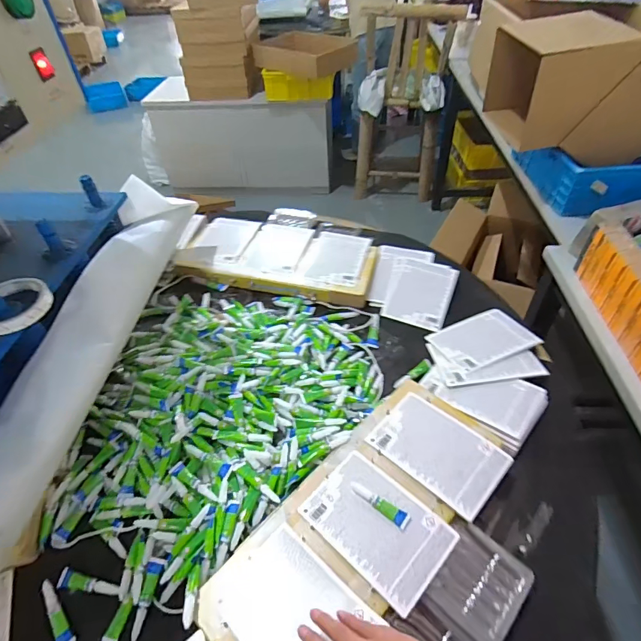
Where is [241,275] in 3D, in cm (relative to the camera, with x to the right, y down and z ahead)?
(-16.7, -9.5, 87.9)

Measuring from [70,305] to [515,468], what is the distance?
674 mm

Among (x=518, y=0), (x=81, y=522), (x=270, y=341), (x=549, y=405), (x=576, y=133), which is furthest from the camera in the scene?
(x=518, y=0)

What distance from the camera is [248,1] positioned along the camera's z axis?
2.00 m

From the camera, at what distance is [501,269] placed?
1666mm

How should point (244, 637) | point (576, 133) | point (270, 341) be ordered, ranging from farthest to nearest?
point (576, 133) > point (270, 341) > point (244, 637)

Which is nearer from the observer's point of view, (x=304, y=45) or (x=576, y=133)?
(x=576, y=133)

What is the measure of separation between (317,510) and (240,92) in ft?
7.62

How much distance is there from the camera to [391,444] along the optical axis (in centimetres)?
59.4

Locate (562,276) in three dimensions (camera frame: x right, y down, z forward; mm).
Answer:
(522, -95, 903)

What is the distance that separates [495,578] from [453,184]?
2517 millimetres

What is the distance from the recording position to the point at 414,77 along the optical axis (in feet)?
6.98

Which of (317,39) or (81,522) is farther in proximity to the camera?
(317,39)

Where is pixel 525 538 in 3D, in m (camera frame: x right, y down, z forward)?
(0.267, 0.284, 0.543)

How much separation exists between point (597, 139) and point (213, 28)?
6.170ft

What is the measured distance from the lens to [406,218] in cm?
251.3

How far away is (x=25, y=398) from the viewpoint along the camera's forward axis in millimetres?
509

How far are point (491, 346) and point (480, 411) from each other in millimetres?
146

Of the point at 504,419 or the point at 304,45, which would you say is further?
the point at 304,45

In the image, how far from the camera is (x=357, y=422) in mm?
643

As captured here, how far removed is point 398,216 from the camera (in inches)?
99.18

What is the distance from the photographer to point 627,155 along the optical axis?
1050mm

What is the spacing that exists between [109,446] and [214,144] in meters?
2.30
